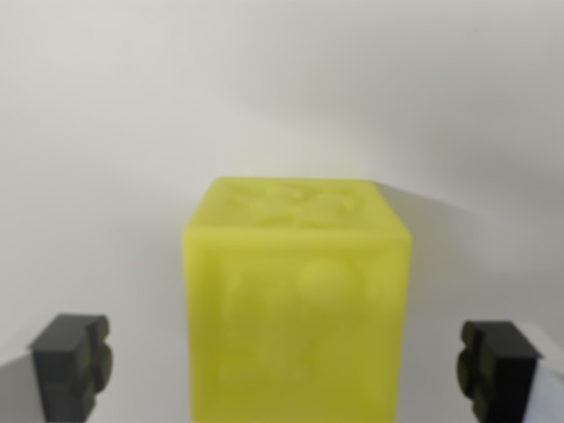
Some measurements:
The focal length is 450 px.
Prompt: i need the depth for the spot at (110, 394)
(Unit: cm)
Response: 17.6

Prompt: Estimate depth: the spot at (66, 233). (Unit: cm)
Response: 15.9

Prompt: Range to the spot at (40, 198), in cm?
Response: 15.5

Prompt: What distance is the spot at (351, 405) from the camera at, in cm?
Response: 12.2

Prompt: What depth does the camera see the spot at (533, 374) at, in cm?
Response: 8.9

Prompt: What is the distance between the spot at (110, 17) and the spot at (110, 394), measured point to point, in cm?
Response: 13.7

Prompt: How far is the spot at (351, 405) to the spot at (66, 233), in cm?
Response: 11.2

